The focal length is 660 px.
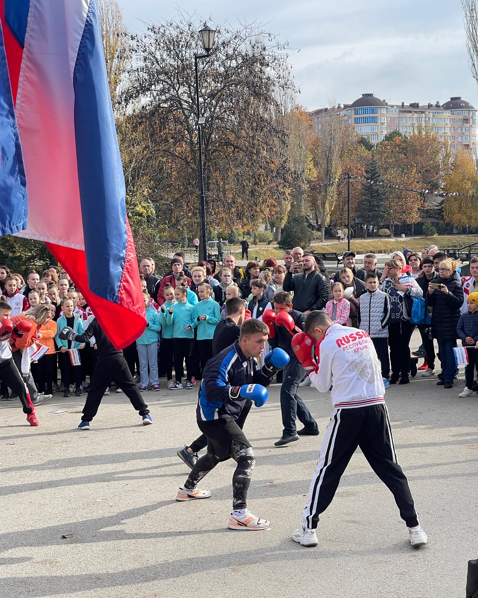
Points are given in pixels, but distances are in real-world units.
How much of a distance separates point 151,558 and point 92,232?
279 centimetres

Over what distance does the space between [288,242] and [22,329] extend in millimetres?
43902

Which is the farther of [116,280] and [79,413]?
[79,413]

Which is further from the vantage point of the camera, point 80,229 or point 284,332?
point 284,332

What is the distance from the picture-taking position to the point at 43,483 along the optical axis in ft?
21.8

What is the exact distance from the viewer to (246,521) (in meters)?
5.31

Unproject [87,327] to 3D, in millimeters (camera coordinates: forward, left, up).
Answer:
(9906, 2272, -426)

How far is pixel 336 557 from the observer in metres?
4.77

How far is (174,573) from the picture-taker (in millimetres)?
4605

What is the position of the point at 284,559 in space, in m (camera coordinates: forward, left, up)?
(4.77, -0.33, -1.89)

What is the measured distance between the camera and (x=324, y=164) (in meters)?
62.7

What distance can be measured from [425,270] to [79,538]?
799cm

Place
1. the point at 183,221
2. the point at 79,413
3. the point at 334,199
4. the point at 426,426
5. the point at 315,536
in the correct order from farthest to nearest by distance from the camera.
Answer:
the point at 334,199 > the point at 183,221 > the point at 79,413 > the point at 426,426 > the point at 315,536

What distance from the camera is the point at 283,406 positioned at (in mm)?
7793

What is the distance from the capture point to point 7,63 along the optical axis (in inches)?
115

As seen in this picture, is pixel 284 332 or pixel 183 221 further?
pixel 183 221

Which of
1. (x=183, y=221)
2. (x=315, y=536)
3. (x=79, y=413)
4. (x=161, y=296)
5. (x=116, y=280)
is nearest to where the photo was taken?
(x=116, y=280)

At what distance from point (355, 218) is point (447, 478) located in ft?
229

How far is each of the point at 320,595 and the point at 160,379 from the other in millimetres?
8192

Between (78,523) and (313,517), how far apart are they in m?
2.04

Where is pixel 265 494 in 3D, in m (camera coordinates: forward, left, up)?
(6.11, -0.25, -1.81)

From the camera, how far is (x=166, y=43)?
26297mm

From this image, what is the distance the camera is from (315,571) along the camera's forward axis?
4547 millimetres
